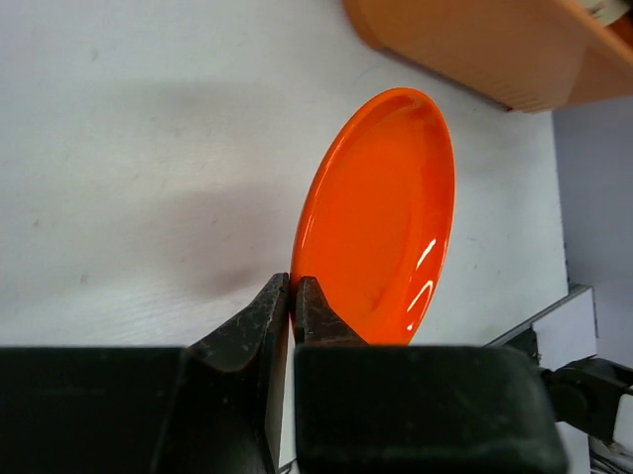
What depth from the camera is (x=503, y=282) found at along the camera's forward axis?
52.6cm

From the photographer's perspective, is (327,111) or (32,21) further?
(327,111)

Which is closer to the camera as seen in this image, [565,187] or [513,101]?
[513,101]

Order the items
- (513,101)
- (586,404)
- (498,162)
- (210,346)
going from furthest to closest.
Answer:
(498,162) > (513,101) > (586,404) > (210,346)

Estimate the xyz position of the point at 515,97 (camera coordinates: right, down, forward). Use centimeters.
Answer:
(23.4, -16.4, 46.1)

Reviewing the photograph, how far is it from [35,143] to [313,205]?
0.201 m

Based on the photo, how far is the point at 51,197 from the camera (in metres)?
0.242

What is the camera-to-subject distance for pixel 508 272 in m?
0.534

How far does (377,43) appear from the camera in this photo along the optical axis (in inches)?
14.86

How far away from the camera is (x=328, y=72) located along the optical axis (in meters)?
0.362

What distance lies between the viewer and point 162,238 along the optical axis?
0.280 metres

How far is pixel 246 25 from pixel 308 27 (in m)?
0.062

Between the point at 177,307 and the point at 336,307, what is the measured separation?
152 millimetres

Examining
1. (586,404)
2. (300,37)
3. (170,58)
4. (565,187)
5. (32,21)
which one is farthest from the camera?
(565,187)

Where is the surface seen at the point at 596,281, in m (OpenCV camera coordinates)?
(0.467, 0.074, 0.650)

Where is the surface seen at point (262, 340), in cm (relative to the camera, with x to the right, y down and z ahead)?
(-1.2, 2.2, 8.4)

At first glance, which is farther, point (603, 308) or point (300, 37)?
point (603, 308)

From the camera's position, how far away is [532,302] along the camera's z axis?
0.572 m

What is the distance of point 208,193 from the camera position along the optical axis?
30.0cm

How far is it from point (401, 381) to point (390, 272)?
0.198 metres

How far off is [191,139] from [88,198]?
8.4 centimetres

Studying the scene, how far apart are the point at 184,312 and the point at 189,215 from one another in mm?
73

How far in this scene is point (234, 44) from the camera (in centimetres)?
31.0
